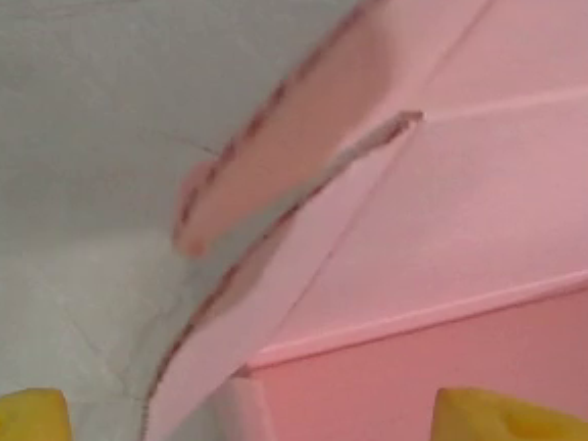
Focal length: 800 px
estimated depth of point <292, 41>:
24.0 cm
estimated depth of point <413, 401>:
23.0 cm
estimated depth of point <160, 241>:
21.6 cm
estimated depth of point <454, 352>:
23.5 cm
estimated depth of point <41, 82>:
21.2 cm
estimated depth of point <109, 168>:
21.4 cm
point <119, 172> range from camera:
21.5 cm
